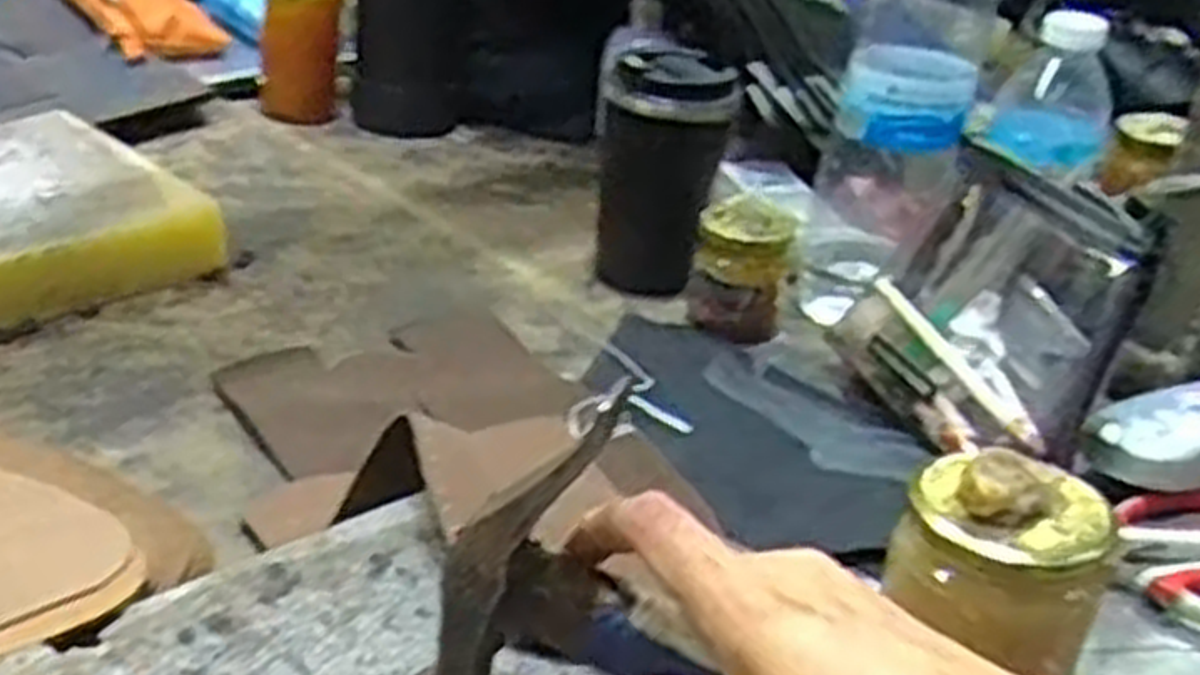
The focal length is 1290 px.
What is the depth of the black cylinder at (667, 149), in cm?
84.2
